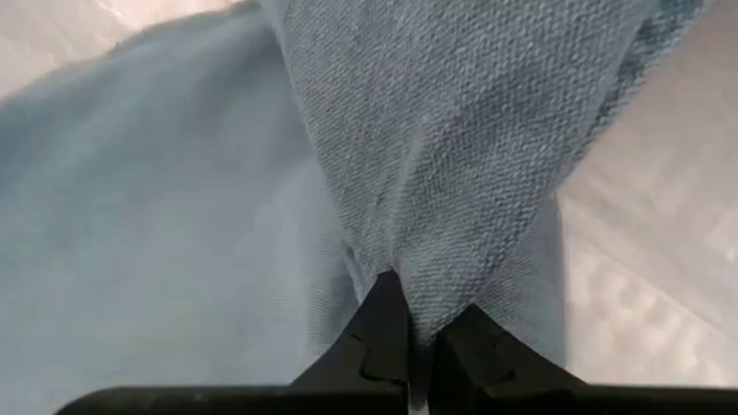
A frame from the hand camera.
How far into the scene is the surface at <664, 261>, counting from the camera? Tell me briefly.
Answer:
Around 17.9 cm.
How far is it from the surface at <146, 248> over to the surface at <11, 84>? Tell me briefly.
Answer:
Close to 13.1 cm.
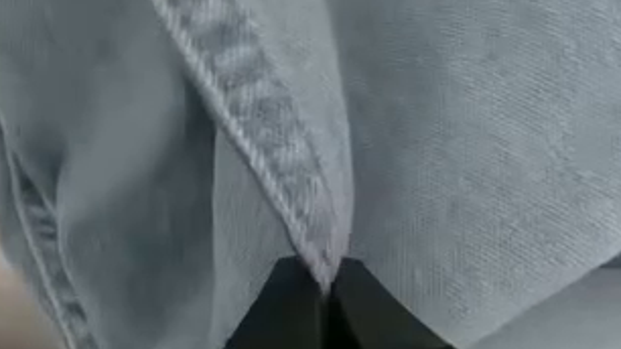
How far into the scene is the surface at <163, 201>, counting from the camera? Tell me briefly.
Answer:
Around 19.0 cm.
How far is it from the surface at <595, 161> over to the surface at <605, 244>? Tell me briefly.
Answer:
Close to 2.6 cm.
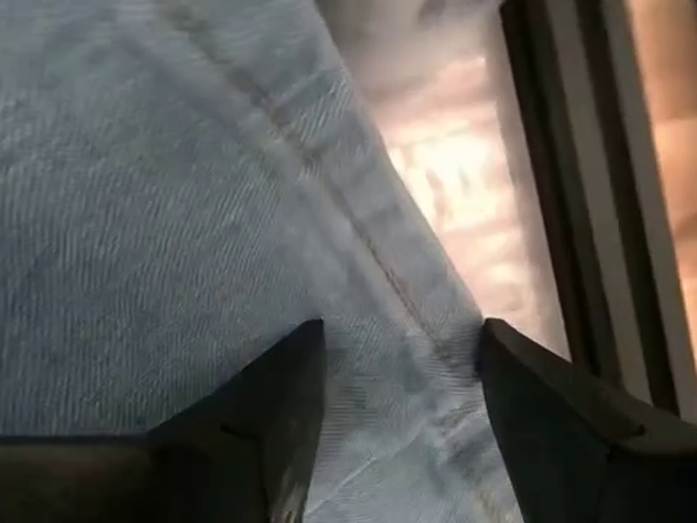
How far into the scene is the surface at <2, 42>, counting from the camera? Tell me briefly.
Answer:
Around 9.1 cm.
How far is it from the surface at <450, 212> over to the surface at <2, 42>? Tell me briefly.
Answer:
Close to 9.8 cm.
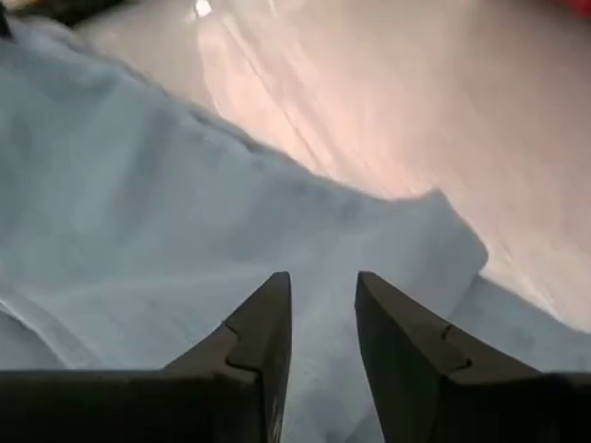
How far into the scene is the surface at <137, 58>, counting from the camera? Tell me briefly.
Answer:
Around 42.4 cm.
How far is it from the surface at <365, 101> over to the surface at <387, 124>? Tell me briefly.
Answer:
Close to 3.2 cm.
